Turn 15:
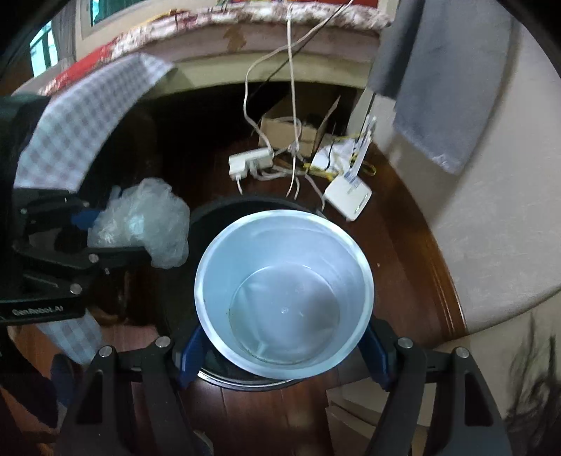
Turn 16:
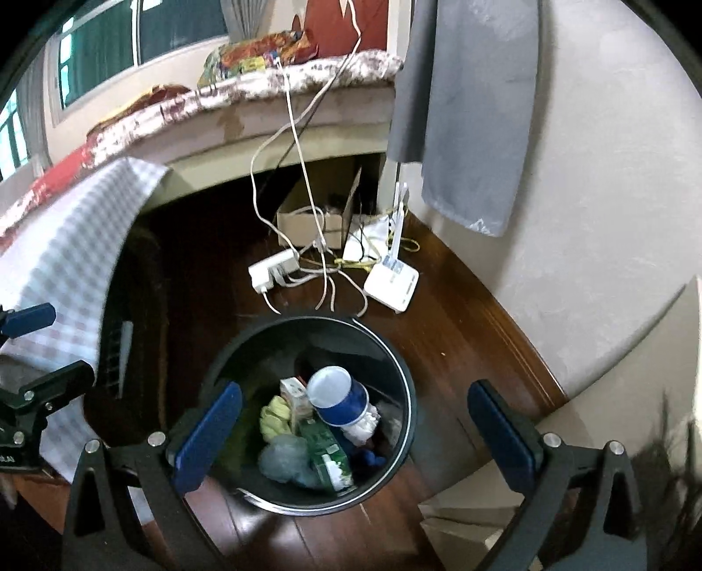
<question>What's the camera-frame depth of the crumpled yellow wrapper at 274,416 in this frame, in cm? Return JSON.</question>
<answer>{"value_cm": 38.7}</answer>
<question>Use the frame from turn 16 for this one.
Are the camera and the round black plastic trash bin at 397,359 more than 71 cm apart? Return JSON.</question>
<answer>{"value": false}</answer>
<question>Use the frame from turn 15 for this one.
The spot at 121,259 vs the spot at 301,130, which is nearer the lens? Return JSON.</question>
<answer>{"value": "spot at 121,259"}</answer>
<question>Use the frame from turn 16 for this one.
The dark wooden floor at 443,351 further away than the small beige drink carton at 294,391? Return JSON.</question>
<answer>{"value": true}</answer>
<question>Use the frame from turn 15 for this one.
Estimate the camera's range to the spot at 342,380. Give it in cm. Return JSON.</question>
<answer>{"value_cm": 37.9}</answer>
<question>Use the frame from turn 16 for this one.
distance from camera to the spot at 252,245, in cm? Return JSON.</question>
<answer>{"value_cm": 81.3}</answer>
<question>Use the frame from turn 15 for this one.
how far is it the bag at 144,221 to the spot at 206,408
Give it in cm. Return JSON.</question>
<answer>{"value_cm": 42.5}</answer>
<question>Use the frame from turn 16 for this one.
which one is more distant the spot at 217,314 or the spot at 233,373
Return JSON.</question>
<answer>{"value": "spot at 217,314"}</answer>
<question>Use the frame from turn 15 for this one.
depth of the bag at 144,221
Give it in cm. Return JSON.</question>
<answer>{"value_cm": 12.3}</answer>
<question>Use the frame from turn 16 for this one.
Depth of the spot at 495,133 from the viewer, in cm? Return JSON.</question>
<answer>{"value_cm": 25.3}</answer>
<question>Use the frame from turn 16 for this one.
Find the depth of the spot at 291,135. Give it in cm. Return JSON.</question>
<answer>{"value_cm": 55.9}</answer>
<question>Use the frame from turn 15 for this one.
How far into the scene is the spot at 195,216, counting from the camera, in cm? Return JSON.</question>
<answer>{"value_cm": 26.7}</answer>
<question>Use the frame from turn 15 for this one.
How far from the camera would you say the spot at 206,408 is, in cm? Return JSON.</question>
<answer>{"value_cm": 33.2}</answer>
